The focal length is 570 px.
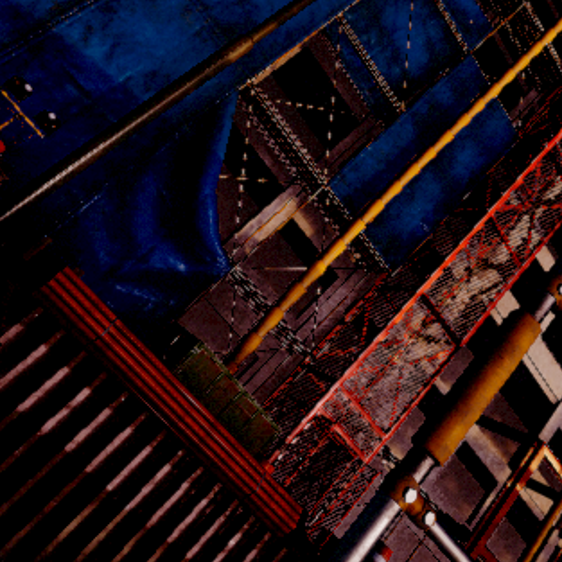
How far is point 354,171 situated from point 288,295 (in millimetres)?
4860

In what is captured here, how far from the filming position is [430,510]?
1.04 m

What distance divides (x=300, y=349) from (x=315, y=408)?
2286 millimetres

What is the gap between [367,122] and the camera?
814 inches

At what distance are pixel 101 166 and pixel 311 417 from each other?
9.25 metres

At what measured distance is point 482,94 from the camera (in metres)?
20.0

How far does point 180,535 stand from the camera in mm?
11230

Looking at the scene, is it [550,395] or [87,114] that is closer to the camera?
[87,114]

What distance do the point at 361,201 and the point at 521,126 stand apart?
997cm

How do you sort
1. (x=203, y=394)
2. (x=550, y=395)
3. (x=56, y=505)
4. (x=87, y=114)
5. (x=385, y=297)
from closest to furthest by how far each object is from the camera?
1. (x=56, y=505)
2. (x=203, y=394)
3. (x=87, y=114)
4. (x=385, y=297)
5. (x=550, y=395)

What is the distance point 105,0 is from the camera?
1535 cm

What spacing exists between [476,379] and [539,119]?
86.6 feet

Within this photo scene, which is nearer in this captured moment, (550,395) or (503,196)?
(503,196)

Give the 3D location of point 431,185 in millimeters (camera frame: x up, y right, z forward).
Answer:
(3461, 5455, 19927)

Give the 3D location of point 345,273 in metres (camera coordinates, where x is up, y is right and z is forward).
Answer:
(0.34, 2.44, 21.05)

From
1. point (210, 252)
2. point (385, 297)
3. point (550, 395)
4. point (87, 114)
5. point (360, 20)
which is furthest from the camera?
point (550, 395)

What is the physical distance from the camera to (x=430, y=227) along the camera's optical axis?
20.0 m

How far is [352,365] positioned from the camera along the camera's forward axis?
18.0 m

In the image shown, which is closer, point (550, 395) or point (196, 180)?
point (196, 180)

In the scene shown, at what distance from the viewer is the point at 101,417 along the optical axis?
10.4 meters

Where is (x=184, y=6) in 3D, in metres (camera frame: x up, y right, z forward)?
(7.89, -2.74, 16.11)

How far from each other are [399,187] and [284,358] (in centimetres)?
702

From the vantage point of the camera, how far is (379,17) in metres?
19.0
